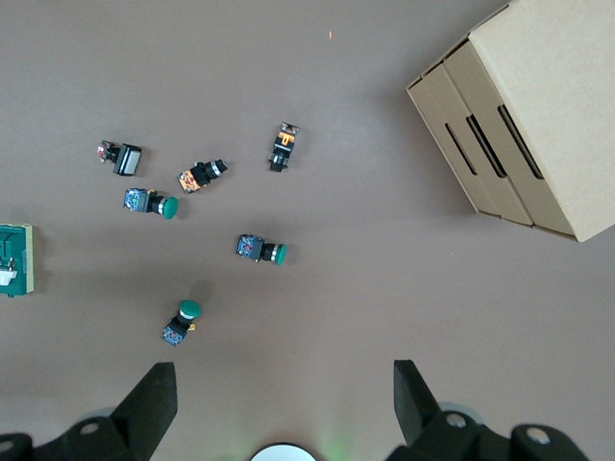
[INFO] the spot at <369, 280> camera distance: 65.5 centimeters
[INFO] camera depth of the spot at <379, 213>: 63.4 centimeters
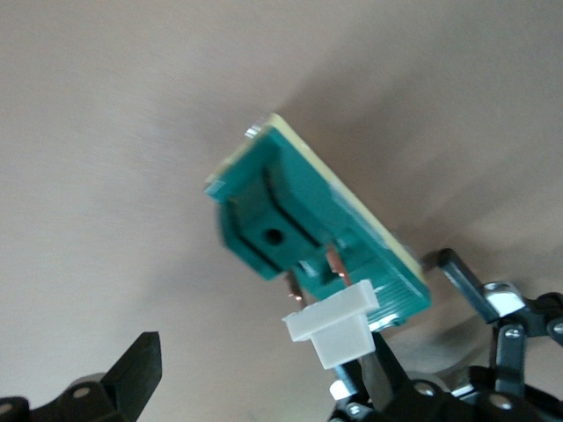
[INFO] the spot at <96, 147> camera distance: 17.1 centimeters
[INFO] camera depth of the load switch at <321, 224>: 13.2 centimeters
